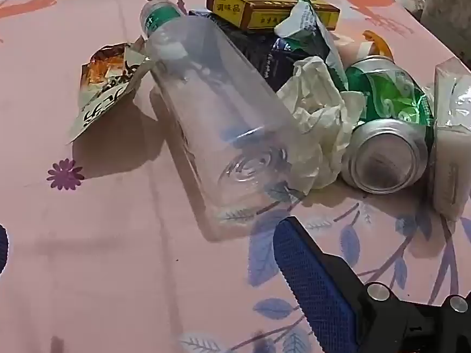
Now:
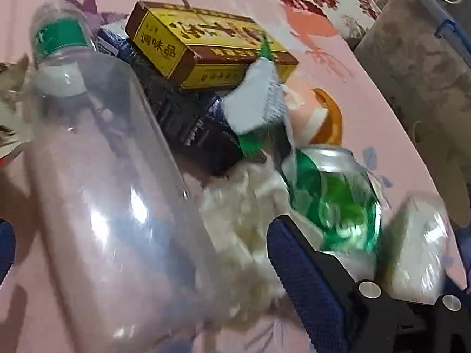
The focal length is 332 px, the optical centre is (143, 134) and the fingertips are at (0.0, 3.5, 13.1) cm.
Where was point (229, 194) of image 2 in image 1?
[291, 82]
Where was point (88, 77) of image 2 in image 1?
[187, 33]
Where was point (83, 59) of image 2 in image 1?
[181, 24]
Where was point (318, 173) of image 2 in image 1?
[365, 76]
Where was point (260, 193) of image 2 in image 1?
[307, 68]
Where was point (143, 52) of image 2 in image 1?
[221, 16]
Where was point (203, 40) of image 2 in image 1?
out of view
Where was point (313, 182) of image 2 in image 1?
[363, 84]
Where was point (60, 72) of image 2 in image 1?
[167, 34]
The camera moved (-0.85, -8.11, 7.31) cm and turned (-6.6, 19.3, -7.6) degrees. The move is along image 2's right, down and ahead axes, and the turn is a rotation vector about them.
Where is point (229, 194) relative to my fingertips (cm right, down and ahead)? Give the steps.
Same point in image 1: (291, 82)
Lens distortion: large, but it mostly cancels out here
Corrected for the turn = (291, 82) rotated by (6.6, -19.3, 7.6) degrees = (180, 60)
Disparity in y = 60 - 194 = -134 px
Pixels from centre = 60 - 134 = -74 px
Depth = (focal length * move down - pixels from centre * move ahead) / disparity = (332 * (-8.11) - (-74) * 7.31) / (-134) = (-2692.52 - (-540.94)) / (-134) = -2151.58 / (-134) = 16.1 cm
Right of the camera ≈ 4.3 cm
Down from the camera ≈ 3.0 cm
From the fingertips = (right, down, depth) - fingertips = (4.3, 3.0, 16.1) - (0.0, 3.5, 13.1) = (4.3, -0.5, 3.0) cm
Would closing now pinch that exact spot? no
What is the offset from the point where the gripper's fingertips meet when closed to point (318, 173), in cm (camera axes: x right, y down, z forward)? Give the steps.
Same point in image 1: (365, 76)
Lens distortion: too large to triangulate
Estimated depth ≈ 19.2 cm
Right of the camera ≈ 11.3 cm
Down from the camera ≈ 2.5 cm
From the fingertips = (right, down, depth) - fingertips = (11.3, 2.5, 19.2) - (0.0, 3.5, 13.1) = (11.3, -1.0, 6.1) cm
Would closing now pinch that exact spot? no
